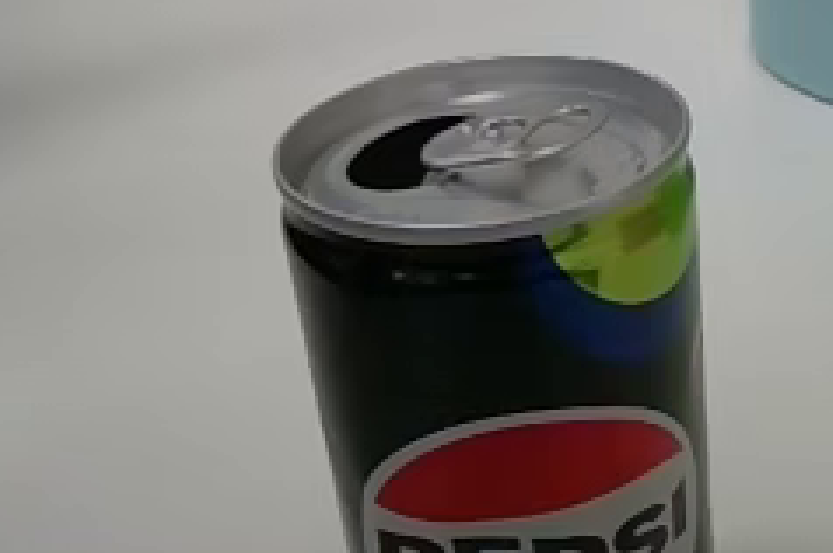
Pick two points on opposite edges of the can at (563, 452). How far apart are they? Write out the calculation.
Real size: about 4.7 cm
Opposite edges: (334, 472), (701, 440)
Size in pixels = sqrt((701 - 334)^2 + (472 - 440)^2) = 368 px
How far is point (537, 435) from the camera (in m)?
0.160
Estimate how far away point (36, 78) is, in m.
0.518
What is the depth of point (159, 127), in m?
0.461
